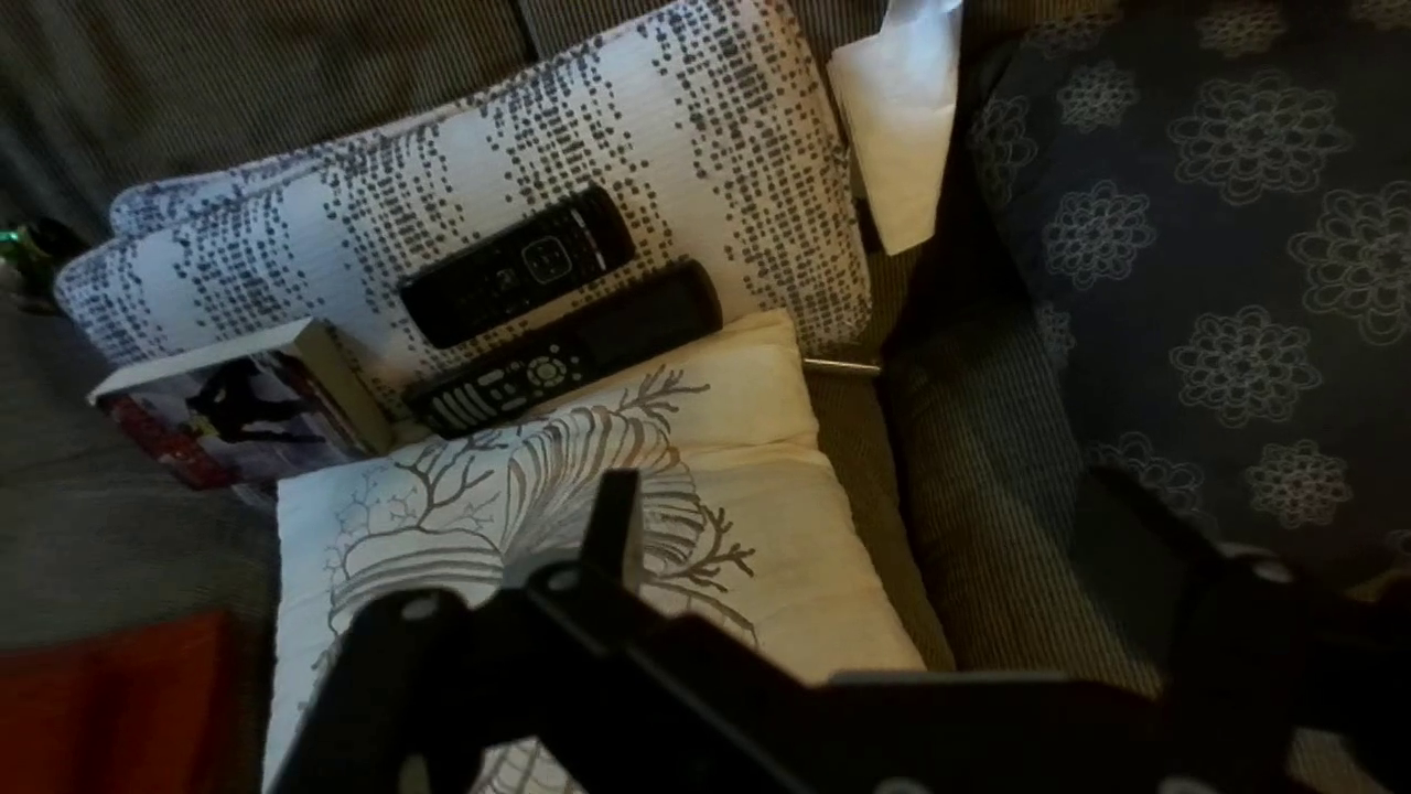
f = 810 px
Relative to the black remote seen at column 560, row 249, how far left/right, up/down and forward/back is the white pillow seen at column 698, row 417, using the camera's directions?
0.088 m right, 0.109 m down, 0.045 m forward
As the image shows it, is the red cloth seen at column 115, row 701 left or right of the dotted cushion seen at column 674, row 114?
left
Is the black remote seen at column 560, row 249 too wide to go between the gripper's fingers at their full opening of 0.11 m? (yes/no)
no
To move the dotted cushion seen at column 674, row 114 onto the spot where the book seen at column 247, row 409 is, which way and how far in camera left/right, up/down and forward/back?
0.300 m left, 0.189 m down, 0.049 m forward
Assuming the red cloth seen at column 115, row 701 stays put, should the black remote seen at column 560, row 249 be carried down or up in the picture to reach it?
down
